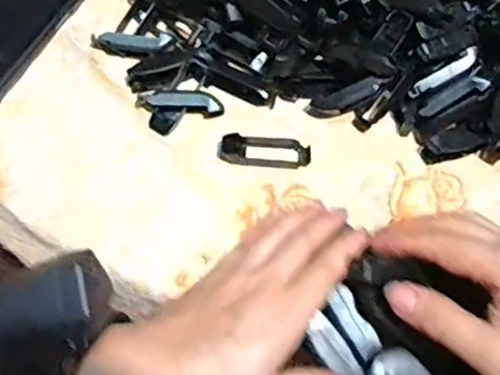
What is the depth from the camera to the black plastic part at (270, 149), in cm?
38.4
